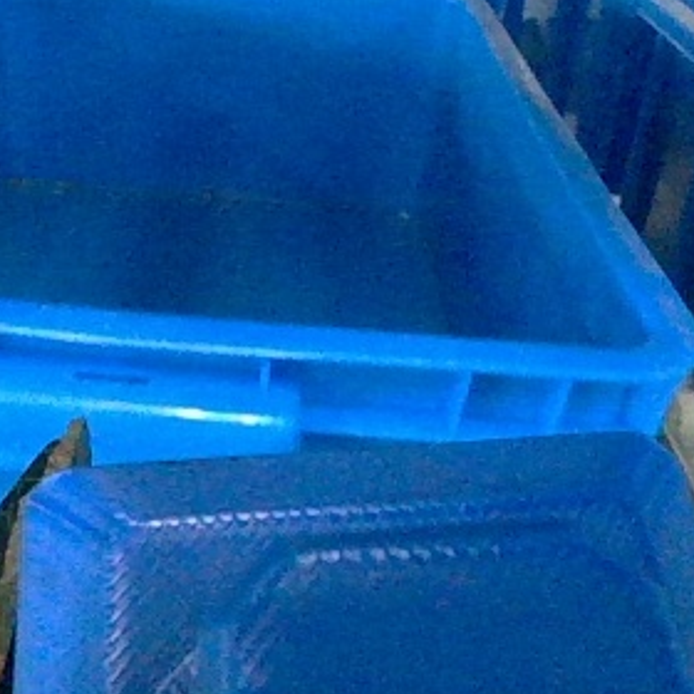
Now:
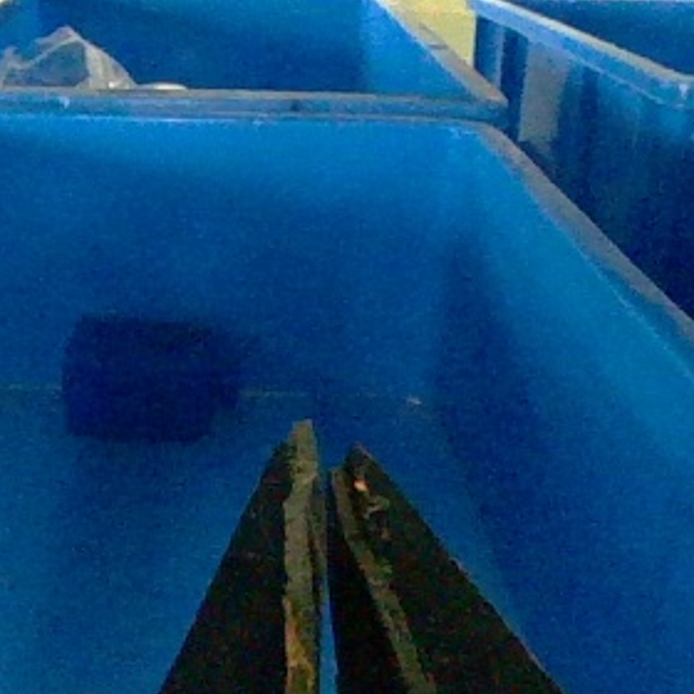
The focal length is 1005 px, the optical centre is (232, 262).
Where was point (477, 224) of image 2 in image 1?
[454, 68]
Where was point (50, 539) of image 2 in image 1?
[117, 286]
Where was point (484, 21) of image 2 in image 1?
out of view
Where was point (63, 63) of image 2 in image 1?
out of view
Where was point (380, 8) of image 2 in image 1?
out of view
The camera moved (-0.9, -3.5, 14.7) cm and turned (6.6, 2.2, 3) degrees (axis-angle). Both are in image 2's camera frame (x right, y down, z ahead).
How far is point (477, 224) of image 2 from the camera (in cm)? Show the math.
Same point in image 1: (454, 68)
Lens distortion: small
Corrected for the turn = (454, 68) rotated by (-6.6, -2.2, -3) degrees = (403, 177)
Shift in x = 403 - 477 = -74 px
Pixels from centre = 403 - 232 = 171 px
Depth = (focal length × move right - pixels from centre × move ahead) / shift = (1005 × (-0.9) - 171 × 14.7) / (-74) = (-904.5 - 2513.7) / (-74) = -3418.2 / (-74) = 46.2 cm
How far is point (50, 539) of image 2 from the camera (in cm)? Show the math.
Same point in image 1: (117, 286)
Lens distortion: small
Corrected for the turn = (117, 286) rotated by (-6.6, -2.2, -3) degrees = (81, 410)
Shift in y = 410 - 539 = -129 px
Pixels from centre = 410 - 262 = 148 px
Depth = (focal length × move down - pixels from centre × move ahead) / shift = (1005 × (-3.5) - 148 × 14.7) / (-129) = (-3517.5 - 2175.6) / (-129) = -5693.1 / (-129) = 44.1 cm
